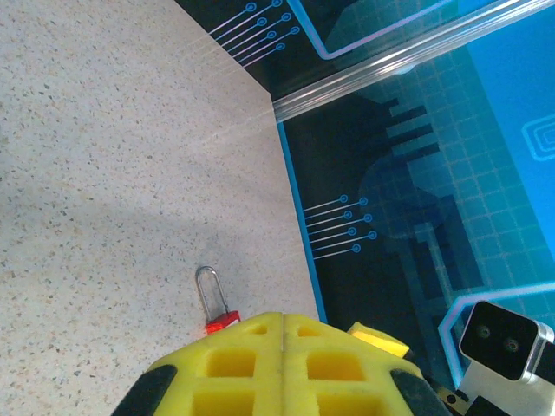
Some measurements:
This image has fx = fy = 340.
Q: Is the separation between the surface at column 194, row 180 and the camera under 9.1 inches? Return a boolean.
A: False
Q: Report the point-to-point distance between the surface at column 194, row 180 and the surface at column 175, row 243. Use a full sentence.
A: The distance from the surface at column 194, row 180 to the surface at column 175, row 243 is 3.7 inches.
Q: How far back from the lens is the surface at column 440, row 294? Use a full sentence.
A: From the lens, the surface at column 440, row 294 is about 24.5 inches away.
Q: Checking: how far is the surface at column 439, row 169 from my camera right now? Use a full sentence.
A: Relative to the camera, the surface at column 439, row 169 sits at a depth of 25.9 inches.
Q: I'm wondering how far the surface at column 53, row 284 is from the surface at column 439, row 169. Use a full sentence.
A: In the real scene, the surface at column 439, row 169 and the surface at column 53, row 284 are separated by 25.6 inches, point to point.
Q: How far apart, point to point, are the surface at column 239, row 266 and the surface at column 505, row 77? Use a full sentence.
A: The estimated distance from the surface at column 505, row 77 to the surface at column 239, row 266 is 23.8 inches.
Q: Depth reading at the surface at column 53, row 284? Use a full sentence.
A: The distance between the camera and the surface at column 53, row 284 comes out to 9.0 inches.
